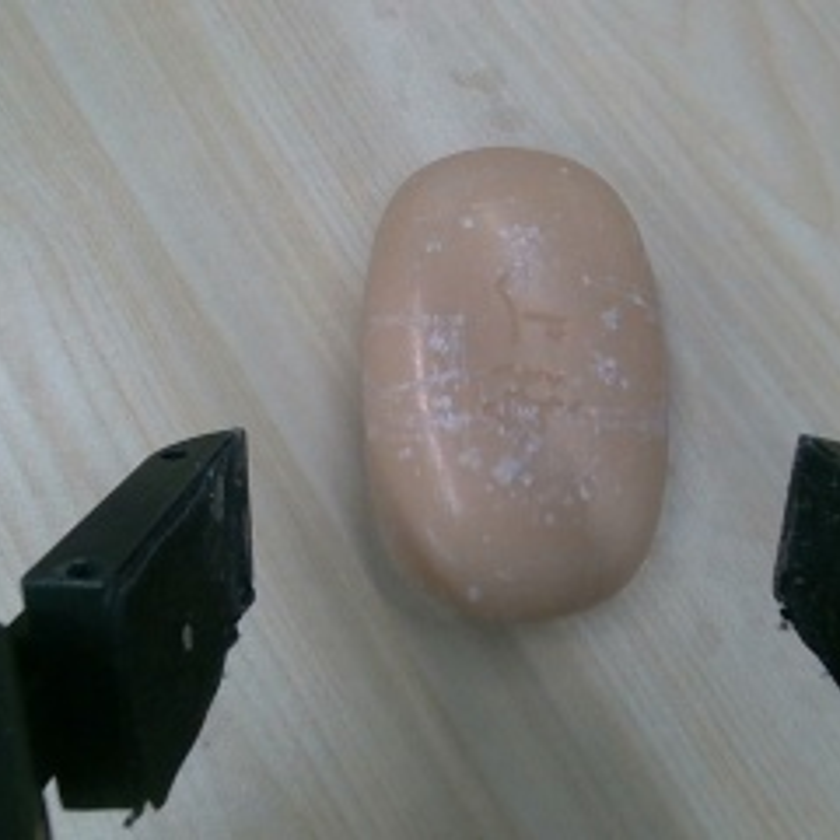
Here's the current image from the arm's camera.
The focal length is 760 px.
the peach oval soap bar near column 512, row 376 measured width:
2 inches.
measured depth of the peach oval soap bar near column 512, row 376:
5 inches.
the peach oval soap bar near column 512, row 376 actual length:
4 inches.
